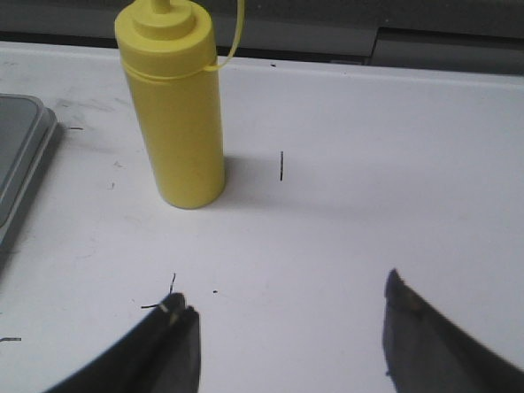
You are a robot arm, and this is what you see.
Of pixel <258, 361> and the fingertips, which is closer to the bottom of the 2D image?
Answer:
Pixel <258, 361>.
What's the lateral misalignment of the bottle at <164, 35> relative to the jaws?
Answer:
7.4 centimeters left.
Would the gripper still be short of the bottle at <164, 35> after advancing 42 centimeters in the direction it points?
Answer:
Nope.
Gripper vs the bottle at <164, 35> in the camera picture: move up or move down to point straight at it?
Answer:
Up.
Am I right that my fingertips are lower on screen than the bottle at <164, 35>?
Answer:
Yep.
